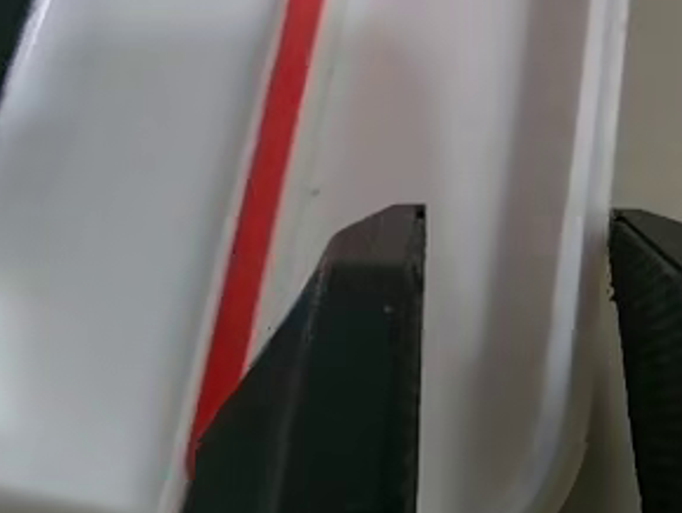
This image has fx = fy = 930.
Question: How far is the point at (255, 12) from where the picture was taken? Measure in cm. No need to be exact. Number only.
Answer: 15

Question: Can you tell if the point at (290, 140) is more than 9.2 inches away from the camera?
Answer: No.

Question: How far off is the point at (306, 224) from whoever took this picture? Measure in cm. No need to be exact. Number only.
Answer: 13

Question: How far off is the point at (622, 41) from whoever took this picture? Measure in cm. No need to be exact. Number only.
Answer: 10

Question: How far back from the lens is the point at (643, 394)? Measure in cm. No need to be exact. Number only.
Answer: 8

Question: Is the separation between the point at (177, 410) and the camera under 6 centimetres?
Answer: No.

